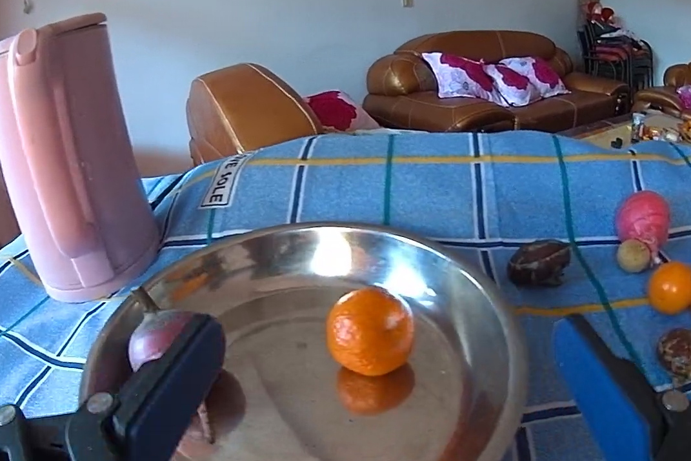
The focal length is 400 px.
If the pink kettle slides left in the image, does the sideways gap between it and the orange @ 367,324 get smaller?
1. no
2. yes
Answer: 1.
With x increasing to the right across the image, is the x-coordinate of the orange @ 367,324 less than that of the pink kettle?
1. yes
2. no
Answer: 2.
